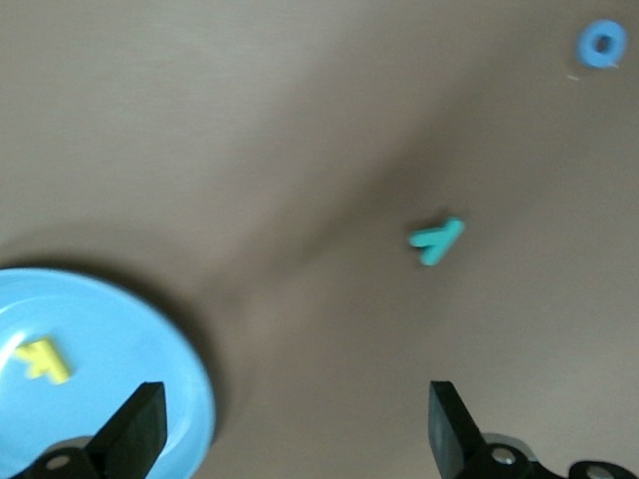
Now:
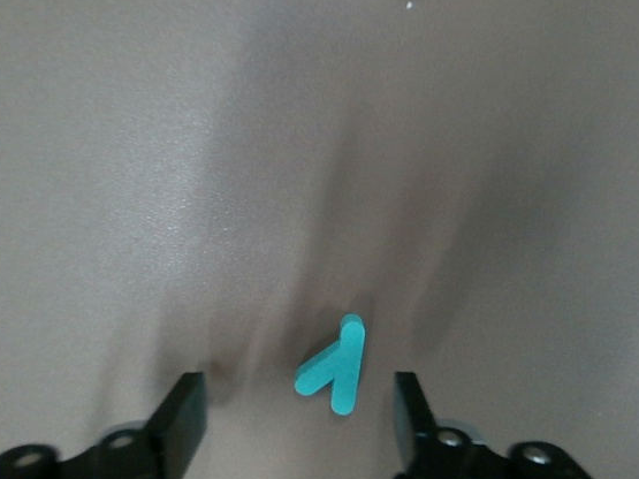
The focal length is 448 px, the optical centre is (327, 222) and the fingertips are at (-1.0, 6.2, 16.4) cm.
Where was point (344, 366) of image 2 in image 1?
[442, 241]
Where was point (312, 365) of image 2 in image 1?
[423, 233]
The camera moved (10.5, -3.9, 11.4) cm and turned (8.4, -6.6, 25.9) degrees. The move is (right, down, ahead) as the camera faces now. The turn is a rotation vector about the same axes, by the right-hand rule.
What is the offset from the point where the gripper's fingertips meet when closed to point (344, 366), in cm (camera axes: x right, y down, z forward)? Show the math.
In image 1: (442, 241)
Lens distortion: small
With the camera's turn undone = (442, 241) rotated by (-8.4, 6.6, -25.9) degrees = (510, 240)
Parallax in x = 510 − 344 = 166 px
Pixels from centre = 510 − 327 = 183 px
Depth = (focal length × move right − pixels from centre × move ahead) ÷ parallax = (448 × 10.5 − 183 × 11.4) ÷ 166 = (4704 − 2086.2) ÷ 166 = 2617.8 ÷ 166 = 15.8 cm
Right of the camera = (x − centre x) × depth ÷ focal length = (344 − 327) × 15.8 ÷ 448 = 0.6 cm
Down from the camera = (y − centre y) × depth ÷ focal length = (366 − 222) × 15.8 ÷ 448 = 5.1 cm
Offset = (right, down, depth) − fingertips = (0.6, 5.1, 15.8) − (-1.0, 6.2, 16.4) = (1.6, -1.1, -0.6) cm
Would closing now pinch that exact spot? maybe
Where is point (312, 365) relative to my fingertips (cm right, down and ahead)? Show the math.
In image 1: (423, 233)
Lens distortion: small
With the camera's turn undone = (423, 233) rotated by (-8.4, 6.6, -25.9) degrees = (488, 242)
Parallax in x = 488 − 312 = 176 px
Pixels from centre = 488 − 327 = 161 px
Depth = (focal length × move right − pixels from centre × move ahead) ÷ parallax = (448 × 10.5 − 161 × 11.4) ÷ 176 = (4704 − 1835.4) ÷ 176 = 2868.6 ÷ 176 = 16.3 cm
Right of the camera = (x − centre x) × depth ÷ focal length = (312 − 327) × 16.3 ÷ 448 = -0.5 cm
Down from the camera = (y − centre y) × depth ÷ focal length = (365 − 222) × 16.3 ÷ 448 = 5.2 cm
Offset = (right, down, depth) − fingertips = (-0.5, 5.2, 16.3) − (-1.0, 6.2, 16.4) = (0.5, -1.0, -0.1) cm
Would closing now pinch that exact spot? maybe
